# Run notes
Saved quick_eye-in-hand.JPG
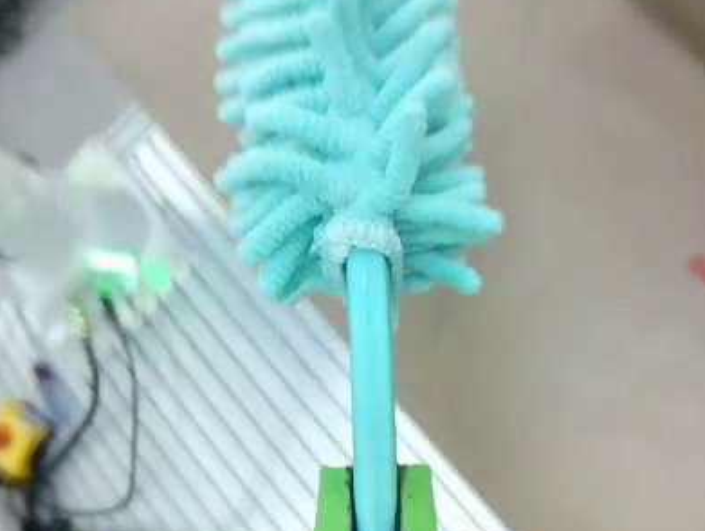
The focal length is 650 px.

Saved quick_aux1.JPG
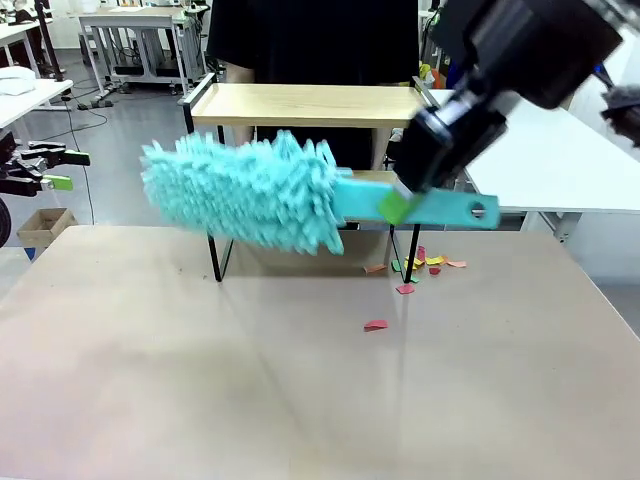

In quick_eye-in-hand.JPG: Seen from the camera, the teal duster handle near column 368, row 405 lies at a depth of 13.3cm.
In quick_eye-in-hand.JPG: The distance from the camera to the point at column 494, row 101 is 55.9cm.
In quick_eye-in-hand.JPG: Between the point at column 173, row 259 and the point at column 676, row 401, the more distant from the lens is the point at column 173, row 259.
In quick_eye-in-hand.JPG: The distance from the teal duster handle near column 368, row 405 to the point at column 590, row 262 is 43.1cm.
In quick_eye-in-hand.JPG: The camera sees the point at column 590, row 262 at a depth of 51.6cm.
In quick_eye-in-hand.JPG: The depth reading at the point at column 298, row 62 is 15.6cm.
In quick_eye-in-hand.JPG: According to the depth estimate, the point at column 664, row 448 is 47.6cm from the camera.
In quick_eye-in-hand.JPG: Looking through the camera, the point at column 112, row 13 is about 69.3cm away.
